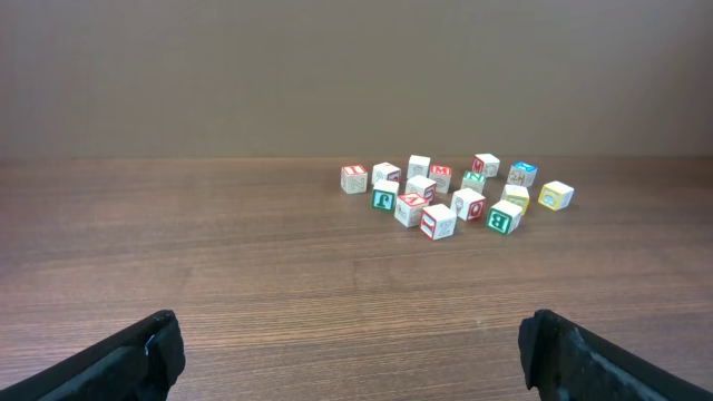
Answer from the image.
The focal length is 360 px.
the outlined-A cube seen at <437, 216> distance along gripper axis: 30.0 cm.
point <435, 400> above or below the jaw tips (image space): Below.
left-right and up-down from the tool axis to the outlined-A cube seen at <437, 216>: 9.3 cm to the right, 13.0 cm down.
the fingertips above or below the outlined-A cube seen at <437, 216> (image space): Below.
